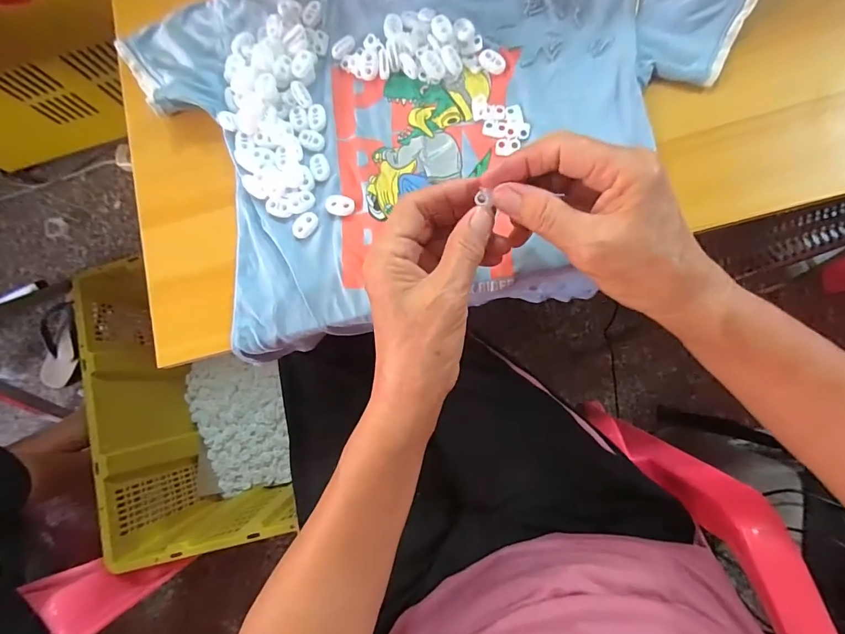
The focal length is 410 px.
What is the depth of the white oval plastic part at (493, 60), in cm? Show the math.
Edges: (478, 62), (505, 62)
Physical size ≈ 2.2 cm
Size in the image = 505 - 478 = 27 px
Depth = focal length × physical size / size in the image = 410 × 2.2 / 27 = 33.4 cm
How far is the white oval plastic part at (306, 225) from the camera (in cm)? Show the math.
Edges: (305, 212), (305, 238)
Physical size ≈ 2.1 cm
Size in the image = 238 - 212 = 26 px
Depth = focal length × physical size / size in the image = 410 × 2.1 / 26 = 33.1 cm
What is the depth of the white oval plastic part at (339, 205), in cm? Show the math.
Edges: (324, 205), (355, 205)
Physical size ≈ 2.4 cm
Size in the image = 355 - 324 = 31 px
Depth = focal length × physical size / size in the image = 410 × 2.4 / 31 = 31.7 cm
